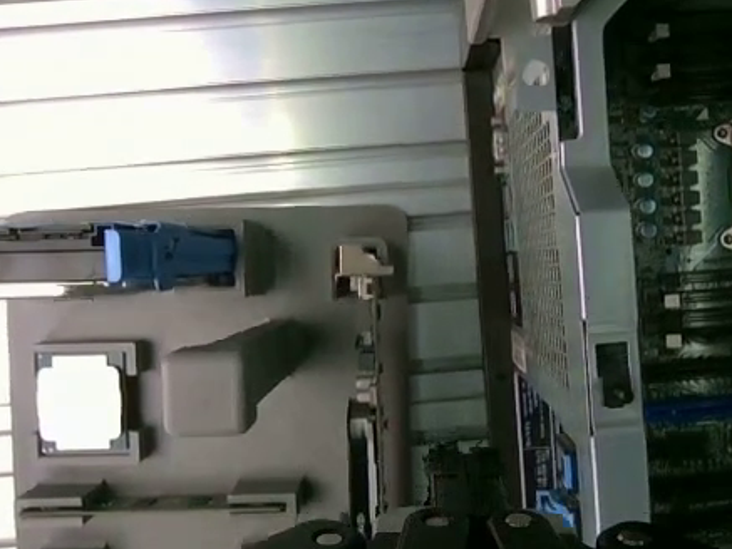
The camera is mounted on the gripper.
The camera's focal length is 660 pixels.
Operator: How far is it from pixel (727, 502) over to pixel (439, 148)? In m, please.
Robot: 0.247 metres
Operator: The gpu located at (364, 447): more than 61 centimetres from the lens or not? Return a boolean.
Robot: False
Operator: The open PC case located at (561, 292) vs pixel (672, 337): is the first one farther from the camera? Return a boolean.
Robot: False
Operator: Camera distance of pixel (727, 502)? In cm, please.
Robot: 33.3 centimetres
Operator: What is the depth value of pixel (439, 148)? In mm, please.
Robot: 361 millimetres
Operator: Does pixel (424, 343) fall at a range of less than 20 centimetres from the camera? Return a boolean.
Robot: False
